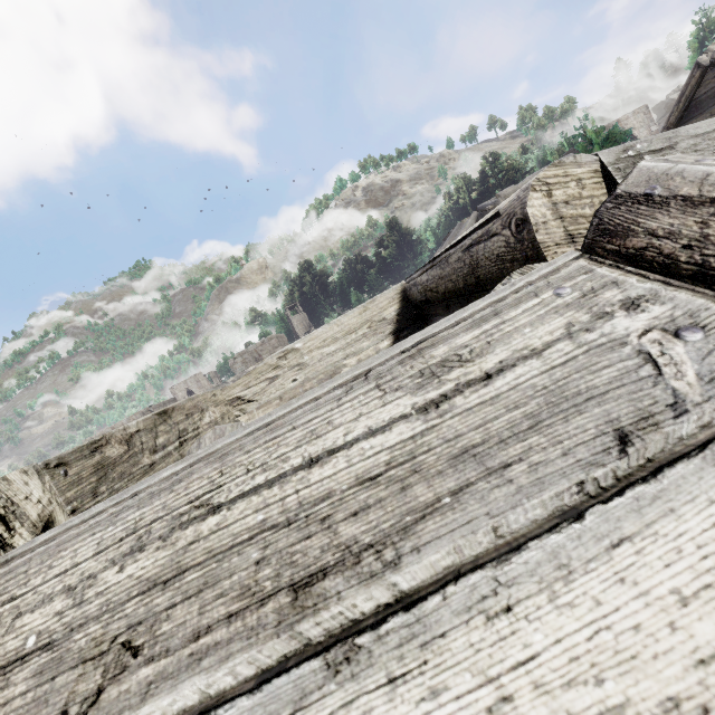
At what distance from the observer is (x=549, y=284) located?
985mm

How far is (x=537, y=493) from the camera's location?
1.96ft

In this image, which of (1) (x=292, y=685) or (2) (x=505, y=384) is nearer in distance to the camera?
(1) (x=292, y=685)

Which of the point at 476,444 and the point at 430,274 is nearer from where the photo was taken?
the point at 476,444

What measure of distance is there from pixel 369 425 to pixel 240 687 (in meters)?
0.51

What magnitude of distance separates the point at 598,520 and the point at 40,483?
1.86 metres

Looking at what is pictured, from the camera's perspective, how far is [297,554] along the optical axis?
2.26 feet

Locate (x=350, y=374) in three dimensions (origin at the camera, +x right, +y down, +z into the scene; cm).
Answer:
(-2, 5, 104)

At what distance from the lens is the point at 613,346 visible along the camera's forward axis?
0.75 m

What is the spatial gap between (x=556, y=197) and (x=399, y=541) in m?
1.20

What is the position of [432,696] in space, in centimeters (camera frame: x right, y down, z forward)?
(10, 44, 46)

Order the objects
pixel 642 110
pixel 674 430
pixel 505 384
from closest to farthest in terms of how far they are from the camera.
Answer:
pixel 674 430
pixel 505 384
pixel 642 110

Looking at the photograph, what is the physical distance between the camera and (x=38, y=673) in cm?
72

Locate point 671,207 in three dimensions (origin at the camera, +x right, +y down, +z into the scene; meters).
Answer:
(0.75, -0.36, 0.85)

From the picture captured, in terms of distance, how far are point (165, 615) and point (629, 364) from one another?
104cm

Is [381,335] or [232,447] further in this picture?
[381,335]

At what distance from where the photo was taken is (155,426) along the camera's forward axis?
2281 millimetres

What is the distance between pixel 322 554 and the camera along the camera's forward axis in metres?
0.67

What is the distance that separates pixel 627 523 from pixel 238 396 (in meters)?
3.38

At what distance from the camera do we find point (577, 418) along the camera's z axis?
67cm

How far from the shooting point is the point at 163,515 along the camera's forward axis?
3.01 feet

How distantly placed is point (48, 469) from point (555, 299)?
1.95 meters

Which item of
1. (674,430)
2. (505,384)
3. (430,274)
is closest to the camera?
(674,430)
